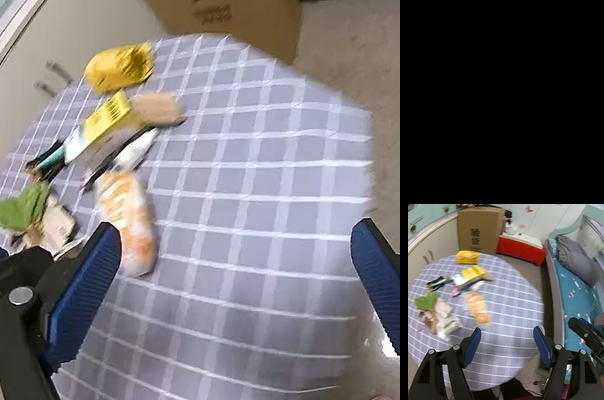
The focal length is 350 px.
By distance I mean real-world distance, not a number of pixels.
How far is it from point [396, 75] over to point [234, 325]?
About 110.1 cm, straight-line.
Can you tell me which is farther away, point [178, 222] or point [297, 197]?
It would be point [178, 222].
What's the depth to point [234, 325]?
Point [234, 325] sits about 28.2 cm away.
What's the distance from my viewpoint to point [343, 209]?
It's about 27.1 cm away.
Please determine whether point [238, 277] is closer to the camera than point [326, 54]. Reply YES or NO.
YES.
